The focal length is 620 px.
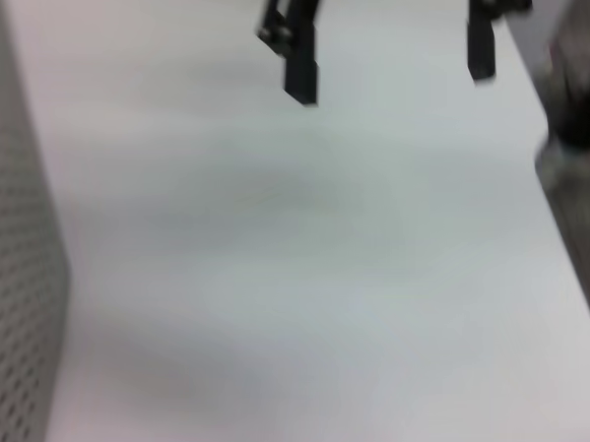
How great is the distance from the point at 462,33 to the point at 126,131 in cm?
31.7

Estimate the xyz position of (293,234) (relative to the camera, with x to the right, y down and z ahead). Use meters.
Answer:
(-0.001, 0.008, 0.373)

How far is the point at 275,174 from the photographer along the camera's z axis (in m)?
0.408

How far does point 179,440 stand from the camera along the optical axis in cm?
28.1

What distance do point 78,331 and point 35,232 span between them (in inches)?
3.26

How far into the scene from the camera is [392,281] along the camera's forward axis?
0.354m

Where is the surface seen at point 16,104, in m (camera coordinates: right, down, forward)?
(-0.100, -0.042, 0.224)

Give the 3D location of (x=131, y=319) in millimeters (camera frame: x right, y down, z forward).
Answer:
(-85, 51, 322)

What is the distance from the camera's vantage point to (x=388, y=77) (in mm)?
500

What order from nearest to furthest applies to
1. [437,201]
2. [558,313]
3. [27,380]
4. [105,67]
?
1. [27,380]
2. [558,313]
3. [437,201]
4. [105,67]

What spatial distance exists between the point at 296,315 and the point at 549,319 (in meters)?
0.141

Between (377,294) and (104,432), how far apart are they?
0.158 metres

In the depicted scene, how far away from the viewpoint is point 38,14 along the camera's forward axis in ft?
1.698

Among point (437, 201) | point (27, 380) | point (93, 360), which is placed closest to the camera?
point (27, 380)

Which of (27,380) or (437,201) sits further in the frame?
(437,201)

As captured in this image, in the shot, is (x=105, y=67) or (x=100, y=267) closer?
(x=100, y=267)

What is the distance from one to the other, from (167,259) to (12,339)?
0.130 m

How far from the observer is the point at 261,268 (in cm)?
35.2

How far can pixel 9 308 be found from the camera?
0.222m

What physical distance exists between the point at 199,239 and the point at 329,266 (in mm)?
78

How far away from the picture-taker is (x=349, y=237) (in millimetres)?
375

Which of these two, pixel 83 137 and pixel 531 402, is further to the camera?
pixel 83 137

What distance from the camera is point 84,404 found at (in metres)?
0.289
